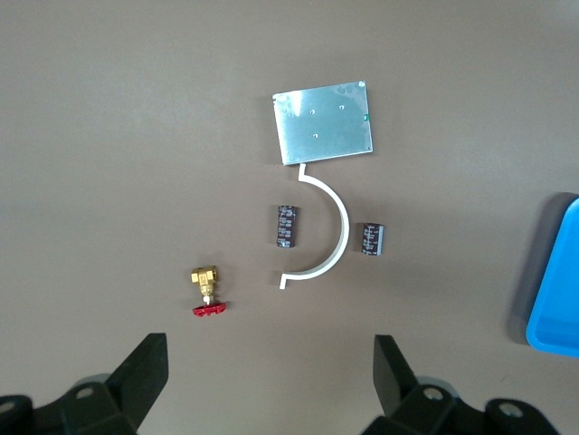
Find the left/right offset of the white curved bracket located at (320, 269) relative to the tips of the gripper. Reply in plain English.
Centering the tool tip on the white curved bracket located at (320, 269) calls for a sideways translation of 2.1 inches to the right.
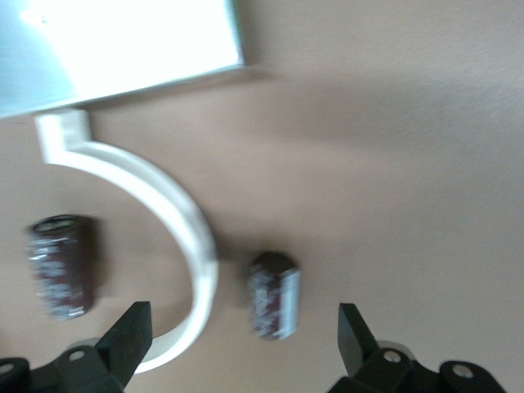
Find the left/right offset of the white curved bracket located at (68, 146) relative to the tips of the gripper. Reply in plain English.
Centering the tool tip on the white curved bracket located at (68, 146) calls for a sideways translation of 3.7 inches to the left.
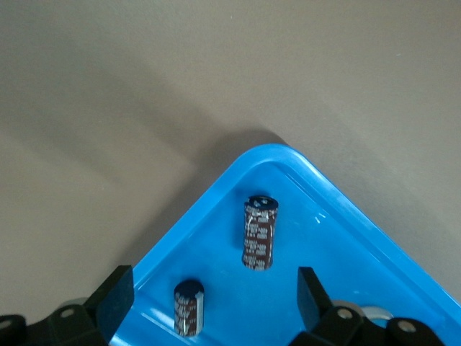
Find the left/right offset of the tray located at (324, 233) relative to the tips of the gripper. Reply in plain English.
Centering the tool tip on the tray located at (324, 233) calls for a sideways translation of 3.9 inches to the right.
